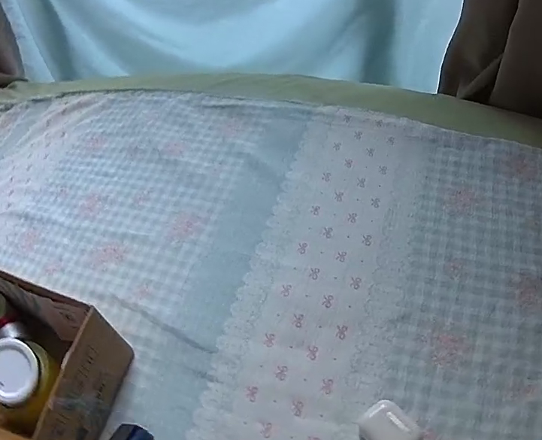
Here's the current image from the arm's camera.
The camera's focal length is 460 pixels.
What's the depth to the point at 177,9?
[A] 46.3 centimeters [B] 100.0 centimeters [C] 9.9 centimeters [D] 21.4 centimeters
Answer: B
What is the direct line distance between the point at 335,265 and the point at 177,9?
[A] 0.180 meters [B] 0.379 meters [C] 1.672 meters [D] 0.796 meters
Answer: D
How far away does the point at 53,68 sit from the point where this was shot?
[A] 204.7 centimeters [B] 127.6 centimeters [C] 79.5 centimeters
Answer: B
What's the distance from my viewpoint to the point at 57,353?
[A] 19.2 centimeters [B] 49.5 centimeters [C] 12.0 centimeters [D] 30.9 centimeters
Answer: B
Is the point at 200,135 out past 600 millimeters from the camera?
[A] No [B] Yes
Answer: B
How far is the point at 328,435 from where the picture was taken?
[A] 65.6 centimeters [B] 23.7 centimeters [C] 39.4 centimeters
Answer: C
